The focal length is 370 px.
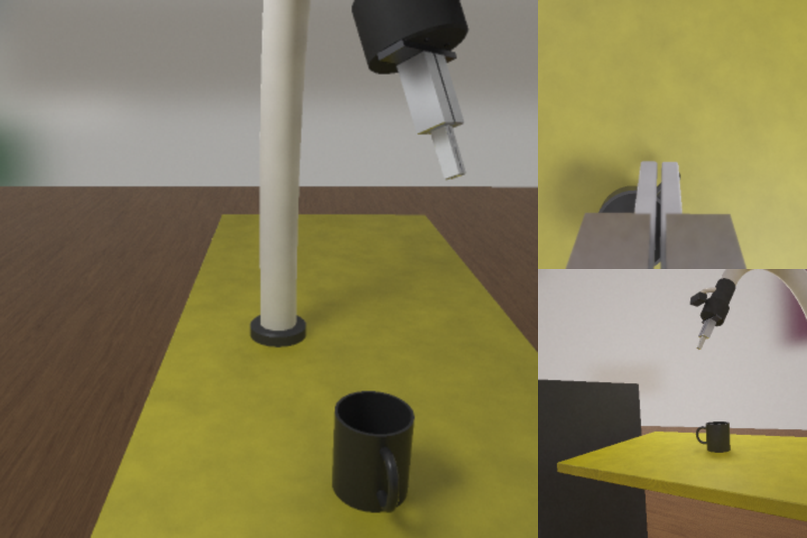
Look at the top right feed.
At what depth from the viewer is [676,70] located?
480 millimetres

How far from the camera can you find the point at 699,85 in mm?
483

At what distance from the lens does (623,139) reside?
0.463 meters

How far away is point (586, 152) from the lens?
456mm

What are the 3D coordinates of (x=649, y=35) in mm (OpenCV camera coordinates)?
(-30, -130, 479)

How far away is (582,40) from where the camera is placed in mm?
466

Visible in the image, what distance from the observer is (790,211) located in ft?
1.592

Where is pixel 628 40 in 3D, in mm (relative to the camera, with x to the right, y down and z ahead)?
(-57, -122, 475)

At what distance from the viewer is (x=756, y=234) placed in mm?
476

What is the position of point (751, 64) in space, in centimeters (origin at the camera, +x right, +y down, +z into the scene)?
(10.7, -9.6, 49.6)

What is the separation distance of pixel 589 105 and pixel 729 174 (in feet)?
0.648

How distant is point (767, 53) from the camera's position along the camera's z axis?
0.500 meters

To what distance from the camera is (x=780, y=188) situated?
48.6 centimetres
